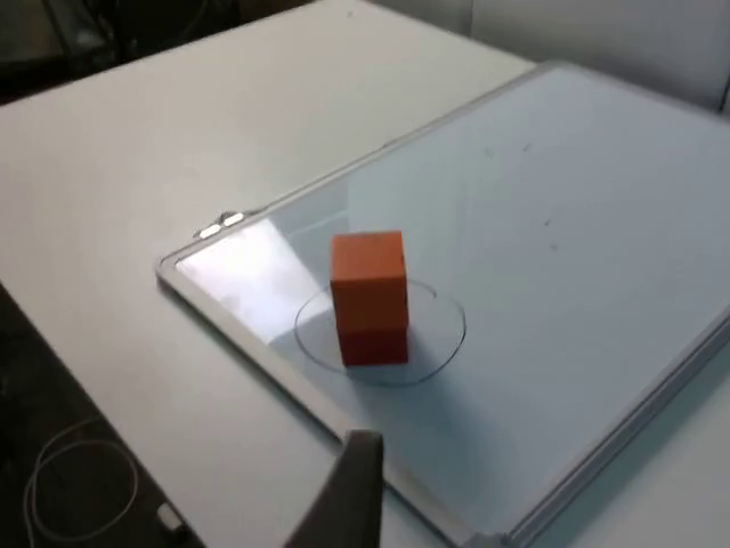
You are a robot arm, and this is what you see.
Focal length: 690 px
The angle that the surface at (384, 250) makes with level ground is 2 degrees.
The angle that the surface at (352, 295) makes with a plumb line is 4 degrees.
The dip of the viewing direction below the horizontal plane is 40 degrees.
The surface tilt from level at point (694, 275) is 1 degree.
